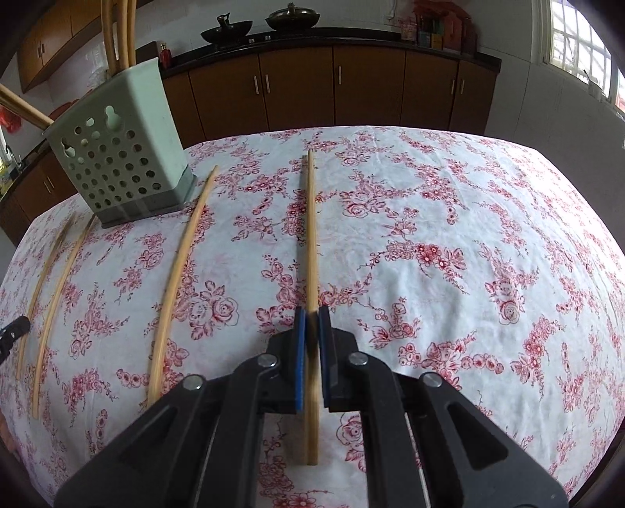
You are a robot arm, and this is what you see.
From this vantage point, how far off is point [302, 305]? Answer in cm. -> 13.8 cm
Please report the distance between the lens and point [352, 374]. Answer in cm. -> 7.4 cm
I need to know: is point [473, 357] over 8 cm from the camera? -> Yep
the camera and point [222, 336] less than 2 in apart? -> Nope
